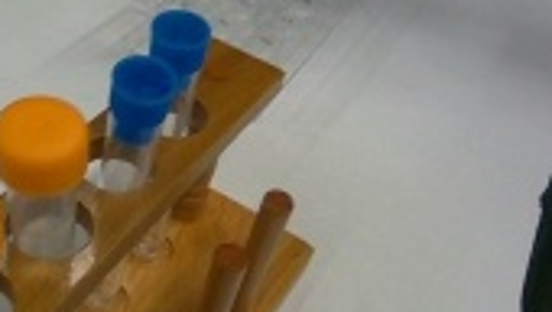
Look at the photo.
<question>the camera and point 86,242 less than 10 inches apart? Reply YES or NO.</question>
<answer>YES.</answer>
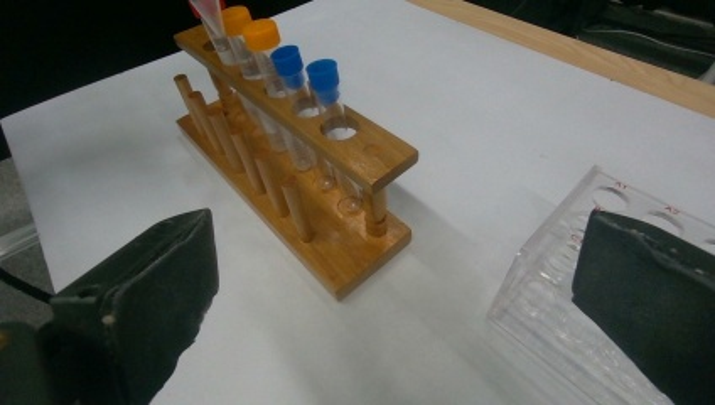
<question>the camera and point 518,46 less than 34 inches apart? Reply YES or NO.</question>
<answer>YES.</answer>
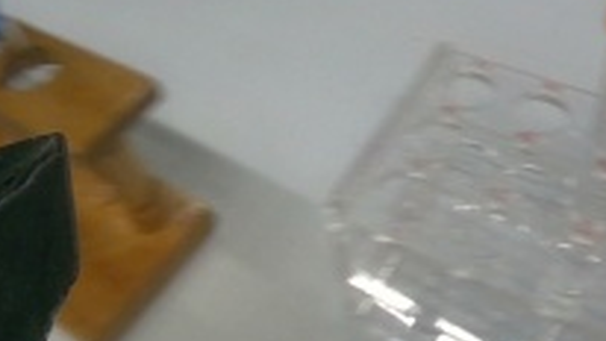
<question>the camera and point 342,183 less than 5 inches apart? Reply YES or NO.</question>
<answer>NO.</answer>
